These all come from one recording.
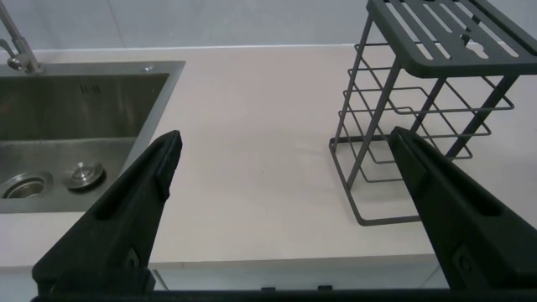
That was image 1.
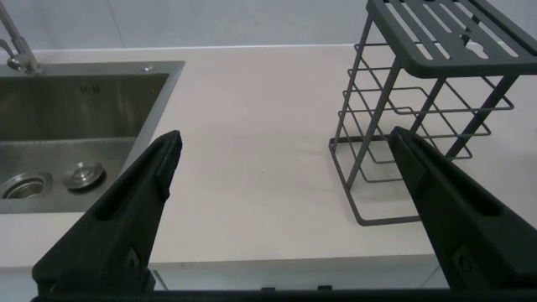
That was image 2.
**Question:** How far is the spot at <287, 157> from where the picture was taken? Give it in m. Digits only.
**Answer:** 0.382

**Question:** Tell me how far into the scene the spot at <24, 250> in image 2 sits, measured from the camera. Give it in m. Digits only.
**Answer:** 0.261

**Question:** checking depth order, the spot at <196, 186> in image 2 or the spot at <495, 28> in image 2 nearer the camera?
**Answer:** spot at <495, 28> in image 2

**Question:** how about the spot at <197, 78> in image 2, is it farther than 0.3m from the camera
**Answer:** yes

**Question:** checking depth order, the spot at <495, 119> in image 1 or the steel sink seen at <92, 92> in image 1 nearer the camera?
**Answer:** spot at <495, 119> in image 1

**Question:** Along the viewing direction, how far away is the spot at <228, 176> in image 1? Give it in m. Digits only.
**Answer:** 0.359

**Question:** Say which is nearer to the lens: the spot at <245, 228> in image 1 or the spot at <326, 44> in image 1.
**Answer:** spot at <245, 228> in image 1

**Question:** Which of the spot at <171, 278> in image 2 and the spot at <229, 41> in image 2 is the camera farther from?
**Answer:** spot at <229, 41> in image 2

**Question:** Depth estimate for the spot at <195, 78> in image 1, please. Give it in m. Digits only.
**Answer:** 0.503

